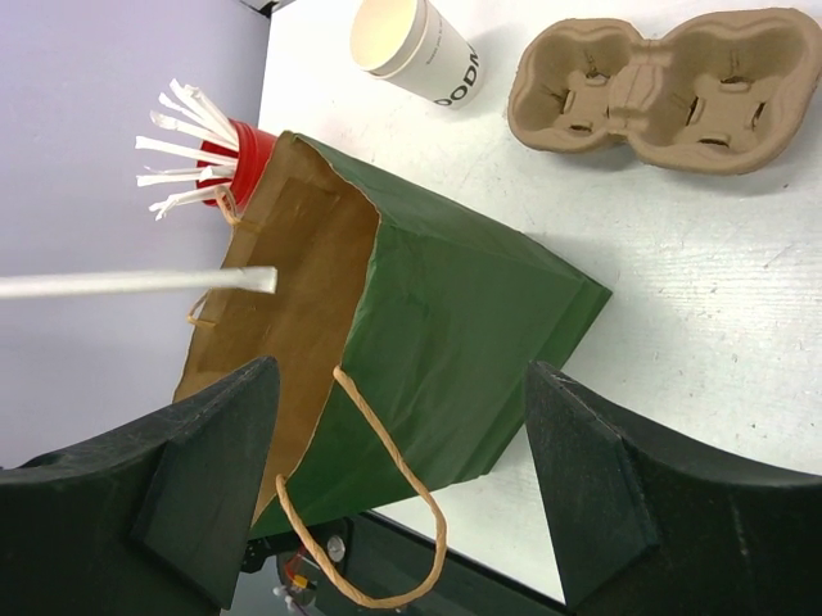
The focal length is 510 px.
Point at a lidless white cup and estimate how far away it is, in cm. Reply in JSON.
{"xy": [403, 44], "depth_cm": 43.7}
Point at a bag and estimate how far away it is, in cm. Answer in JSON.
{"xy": [409, 289], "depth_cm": 24.8}
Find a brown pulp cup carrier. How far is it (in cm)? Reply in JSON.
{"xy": [712, 96], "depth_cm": 37.0}
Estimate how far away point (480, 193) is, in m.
0.520
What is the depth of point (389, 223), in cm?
23.1
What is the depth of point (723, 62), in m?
0.351
